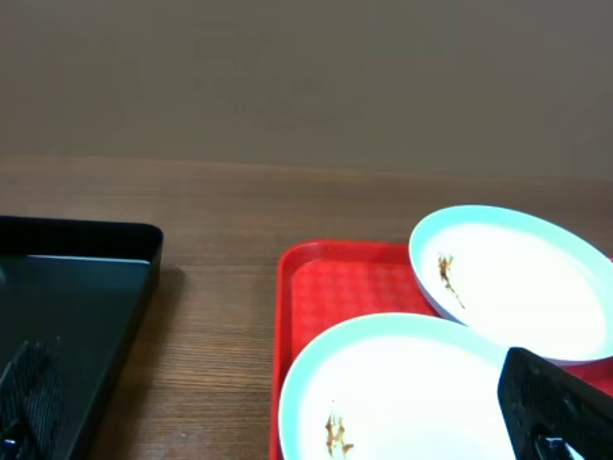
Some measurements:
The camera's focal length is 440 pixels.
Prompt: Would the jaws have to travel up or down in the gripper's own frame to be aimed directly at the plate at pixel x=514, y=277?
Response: down

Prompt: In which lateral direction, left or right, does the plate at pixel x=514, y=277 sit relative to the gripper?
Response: right

